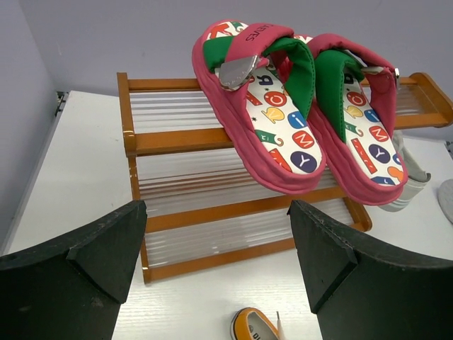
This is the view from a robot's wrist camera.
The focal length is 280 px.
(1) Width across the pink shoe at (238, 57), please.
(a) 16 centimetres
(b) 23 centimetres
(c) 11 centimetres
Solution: (c) 11 centimetres
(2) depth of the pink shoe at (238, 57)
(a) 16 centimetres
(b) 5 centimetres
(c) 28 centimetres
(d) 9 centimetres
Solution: (c) 28 centimetres
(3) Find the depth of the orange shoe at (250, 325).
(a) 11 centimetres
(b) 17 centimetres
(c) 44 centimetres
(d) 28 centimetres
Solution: (c) 44 centimetres
